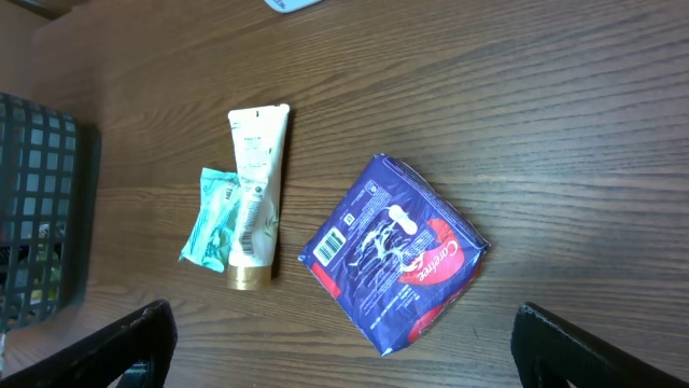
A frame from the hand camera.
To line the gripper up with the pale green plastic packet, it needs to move 15.4 cm left.
